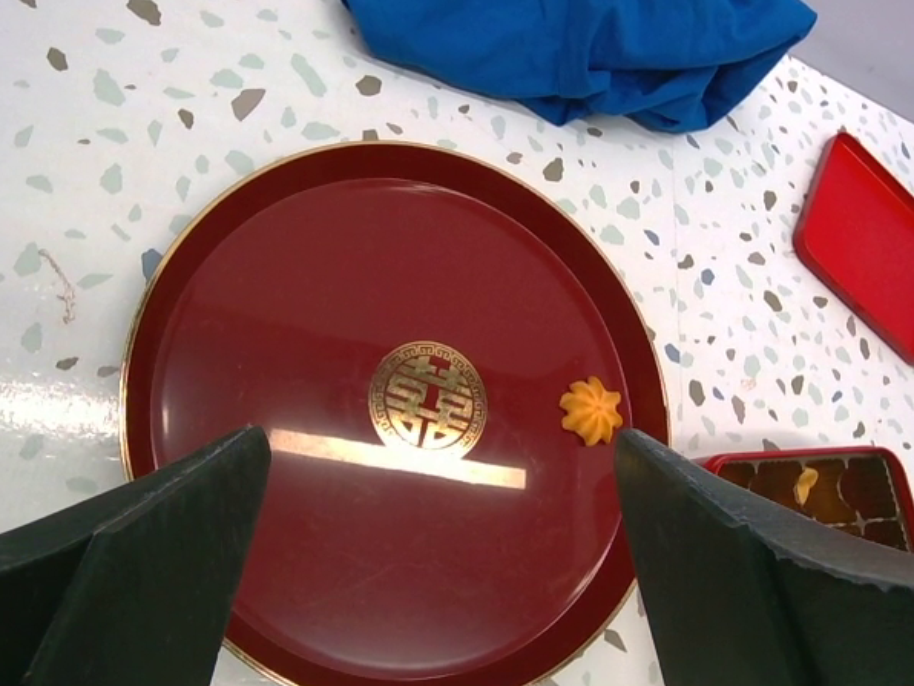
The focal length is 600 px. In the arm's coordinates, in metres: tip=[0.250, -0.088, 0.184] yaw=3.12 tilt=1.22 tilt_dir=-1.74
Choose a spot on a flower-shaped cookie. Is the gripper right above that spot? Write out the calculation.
Flower-shaped cookie: at (594, 418)
Where the gripper would land: (317, 503)
Gap right in the picture ~ 0.161 m
Gap up in the picture ~ 0.056 m
Picture right, in the arm's axes = (cos(yaw), sin(yaw)) = (cos(3.12), sin(3.12)) = (-1.000, 0.022)
Picture up, in the arm's axes = (-sin(yaw), cos(yaw)) = (-0.022, -1.000)
Move = gap right * picture right + gap up * picture up = 0.161 * (-1.000, 0.022) + 0.056 * (-0.022, -1.000) = (-0.162, -0.052) m
New position = tip + move = (0.250, -0.088) + (-0.162, -0.052) = (0.088, -0.140) m
Length of the move = sqrt((-0.162)**2 + (-0.052)**2) = 0.170 m
Lined up (within 0.02 m)? 0.170 >= 0.02, so no
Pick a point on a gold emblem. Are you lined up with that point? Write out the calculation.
Gold emblem: at (427, 401)
Where the gripper would land: (317, 503)
Gap right in the picture ~ 0.055 m
Gap up in the picture ~ 0.058 m
Picture right, in the arm's axes = (cos(yaw), sin(yaw)) = (cos(3.12), sin(3.12)) = (-1.000, 0.022)
Picture up, in the arm's axes = (-sin(yaw), cos(yaw)) = (-0.022, -1.000)
Move = gap right * picture right + gap up * picture up = 0.055 * (-1.000, 0.022) + 0.058 * (-0.022, -1.000) = (-0.056, -0.057) m
New position = tip + move = (0.250, -0.088) + (-0.056, -0.057) = (0.194, -0.145) m
Length of the move = sqrt((-0.056)**2 + (-0.057)**2) = 0.080 m
Lined up (within 0.02 m)? 0.080 >= 0.02, so no
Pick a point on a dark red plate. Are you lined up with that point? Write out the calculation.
Dark red plate: at (379, 303)
Where the gripper would land: (317, 503)
Gap right in the picture ~ 0.025 m
Gap up in the picture ~ 0.112 m
Picture right, in the arm's axes = (cos(yaw), sin(yaw)) = (cos(3.12), sin(3.12)) = (-1.000, 0.022)
Picture up, in the arm's axes = (-sin(yaw), cos(yaw)) = (-0.022, -1.000)
Move = gap right * picture right + gap up * picture up = 0.025 * (-1.000, 0.022) + 0.112 * (-0.022, -1.000) = (-0.027, -0.111) m
New position = tip + move = (0.250, -0.088) + (-0.027, -0.111) = (0.223, -0.199) m
Length of the move = sqrt((-0.027)**2 + (-0.111)**2) = 0.114 m
Lined up (within 0.02 m)? 0.114 >= 0.02, so no
